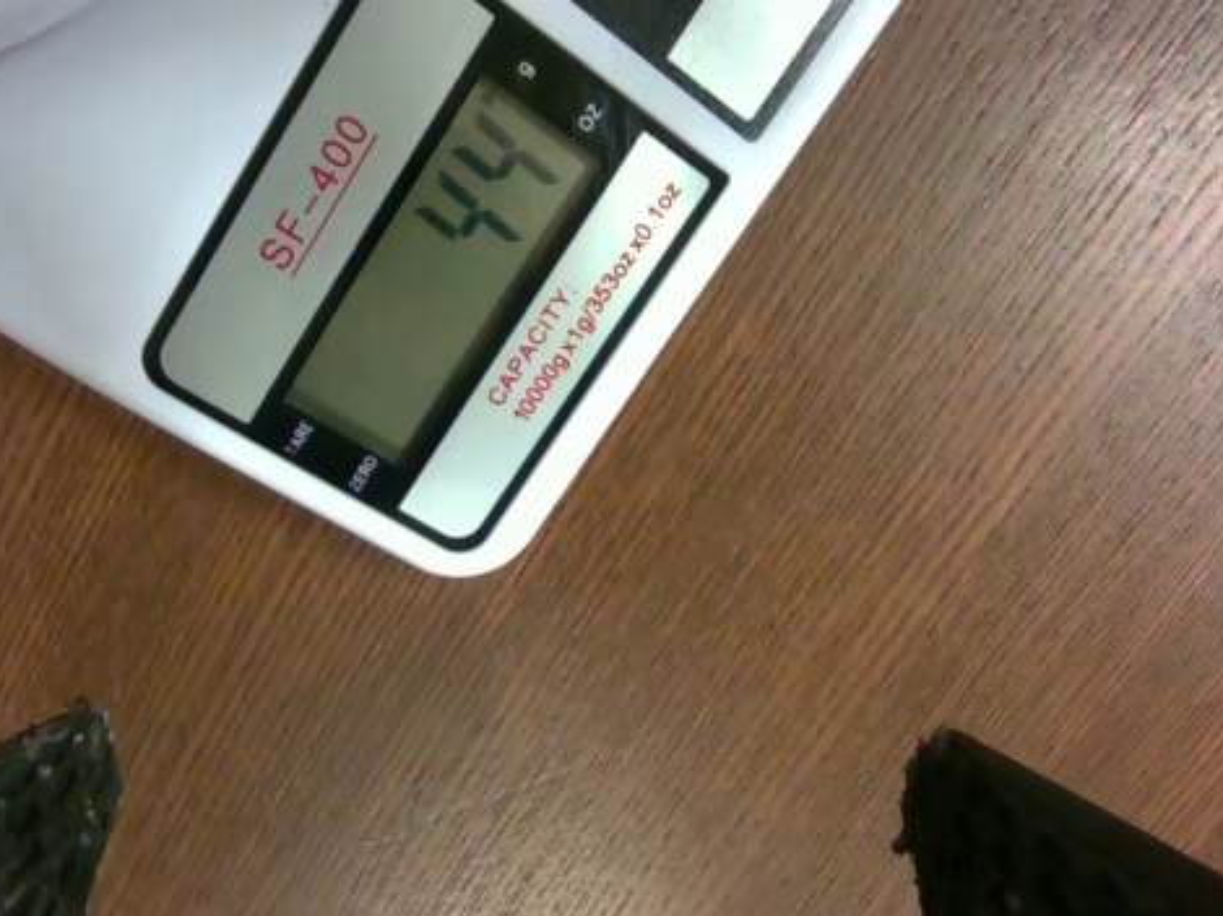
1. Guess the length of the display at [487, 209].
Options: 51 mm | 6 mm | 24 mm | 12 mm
51 mm
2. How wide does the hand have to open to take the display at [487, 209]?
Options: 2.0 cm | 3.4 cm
2.0 cm
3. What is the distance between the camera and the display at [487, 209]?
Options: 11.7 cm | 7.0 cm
11.7 cm
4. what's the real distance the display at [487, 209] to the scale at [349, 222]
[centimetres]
1.9 cm
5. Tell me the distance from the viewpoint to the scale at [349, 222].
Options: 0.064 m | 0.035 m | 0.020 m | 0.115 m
0.115 m
